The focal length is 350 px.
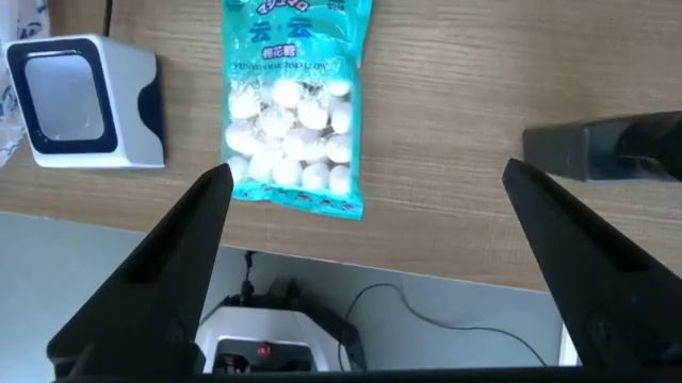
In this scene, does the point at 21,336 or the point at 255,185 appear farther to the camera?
the point at 21,336

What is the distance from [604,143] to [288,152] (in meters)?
0.216

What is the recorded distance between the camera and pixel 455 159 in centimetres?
30.8

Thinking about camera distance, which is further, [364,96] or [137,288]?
[364,96]

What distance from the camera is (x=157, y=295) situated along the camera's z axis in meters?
0.072

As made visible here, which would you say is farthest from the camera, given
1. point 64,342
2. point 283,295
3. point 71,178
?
point 283,295

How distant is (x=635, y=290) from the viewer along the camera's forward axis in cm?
6.8

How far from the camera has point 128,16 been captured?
0.336 m

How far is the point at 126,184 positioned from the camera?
358 millimetres

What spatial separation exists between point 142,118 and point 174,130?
0.036m

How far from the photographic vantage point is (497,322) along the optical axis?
3.665 feet

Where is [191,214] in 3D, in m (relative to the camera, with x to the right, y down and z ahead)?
(-0.041, 0.007, 0.095)

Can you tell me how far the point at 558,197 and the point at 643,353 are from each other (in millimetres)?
43

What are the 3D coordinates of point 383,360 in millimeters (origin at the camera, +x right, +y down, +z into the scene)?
(149, 580, 1177)

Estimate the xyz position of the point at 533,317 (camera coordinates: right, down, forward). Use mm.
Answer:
(620, 408, 1100)

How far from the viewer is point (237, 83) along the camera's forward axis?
29.2cm

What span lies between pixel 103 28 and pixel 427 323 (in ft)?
3.745

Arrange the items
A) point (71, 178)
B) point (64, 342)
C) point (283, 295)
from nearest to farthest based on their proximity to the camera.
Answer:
point (64, 342) < point (71, 178) < point (283, 295)

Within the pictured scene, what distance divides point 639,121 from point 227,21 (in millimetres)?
297

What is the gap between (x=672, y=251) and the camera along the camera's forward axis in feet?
0.940

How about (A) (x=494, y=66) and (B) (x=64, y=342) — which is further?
(A) (x=494, y=66)

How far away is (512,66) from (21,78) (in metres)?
0.412

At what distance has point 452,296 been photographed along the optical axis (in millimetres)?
1135
